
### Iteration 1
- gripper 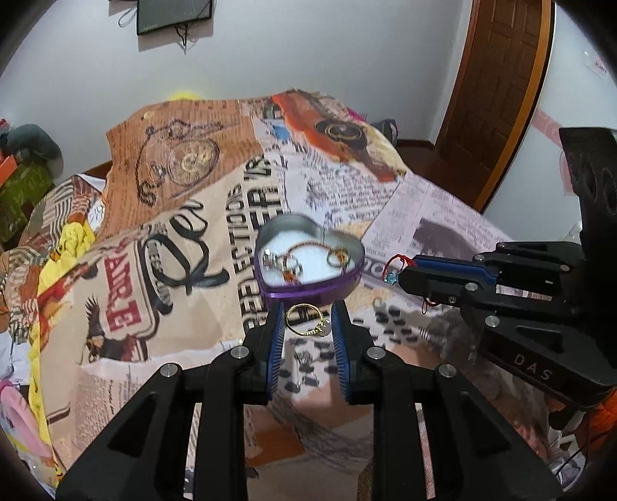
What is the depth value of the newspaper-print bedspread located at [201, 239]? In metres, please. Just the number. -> 0.259
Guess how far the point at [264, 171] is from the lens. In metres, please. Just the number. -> 0.339
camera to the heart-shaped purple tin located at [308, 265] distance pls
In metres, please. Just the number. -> 0.206
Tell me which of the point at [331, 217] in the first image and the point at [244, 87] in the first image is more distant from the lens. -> point at [244, 87] in the first image
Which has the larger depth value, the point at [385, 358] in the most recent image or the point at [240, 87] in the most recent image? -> point at [240, 87] in the most recent image

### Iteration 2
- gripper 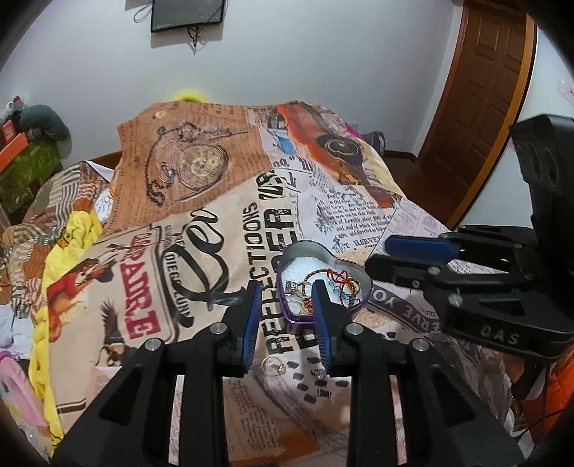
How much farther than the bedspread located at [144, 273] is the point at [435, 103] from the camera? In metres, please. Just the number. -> 1.266
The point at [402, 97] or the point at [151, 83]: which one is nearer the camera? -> point at [151, 83]
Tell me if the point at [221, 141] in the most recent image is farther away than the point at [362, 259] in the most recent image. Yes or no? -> Yes
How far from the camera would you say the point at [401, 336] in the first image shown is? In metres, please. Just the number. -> 0.177

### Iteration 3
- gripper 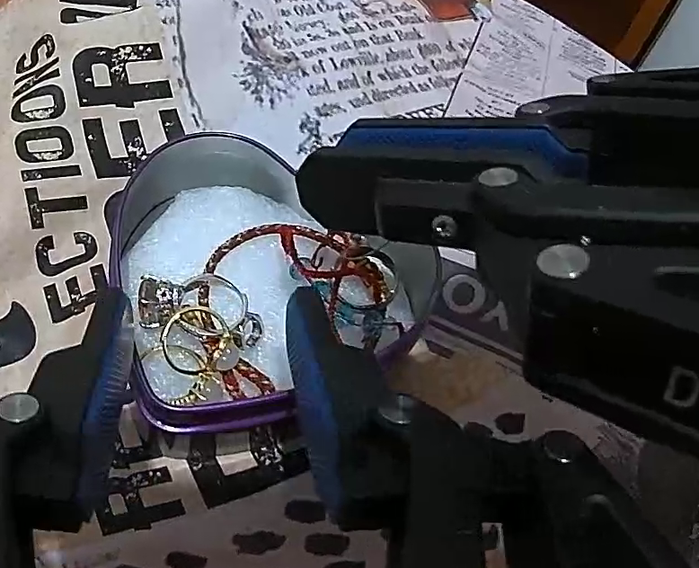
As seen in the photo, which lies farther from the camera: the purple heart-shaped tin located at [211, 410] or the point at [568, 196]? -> purple heart-shaped tin located at [211, 410]
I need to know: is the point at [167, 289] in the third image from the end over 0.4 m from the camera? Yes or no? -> No
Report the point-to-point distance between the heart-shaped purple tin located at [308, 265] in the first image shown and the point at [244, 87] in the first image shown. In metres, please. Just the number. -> 1.357
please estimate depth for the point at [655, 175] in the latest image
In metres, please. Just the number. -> 0.107
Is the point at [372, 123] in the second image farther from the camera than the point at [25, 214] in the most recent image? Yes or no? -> Yes
